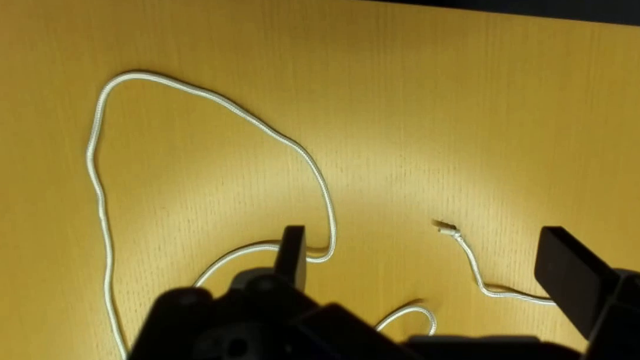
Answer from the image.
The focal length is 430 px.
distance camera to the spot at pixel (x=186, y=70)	409 mm
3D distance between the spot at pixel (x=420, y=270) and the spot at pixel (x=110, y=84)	361 mm
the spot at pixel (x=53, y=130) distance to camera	423 mm
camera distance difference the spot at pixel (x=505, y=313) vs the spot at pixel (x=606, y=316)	395 mm
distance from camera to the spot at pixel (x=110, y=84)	410 mm
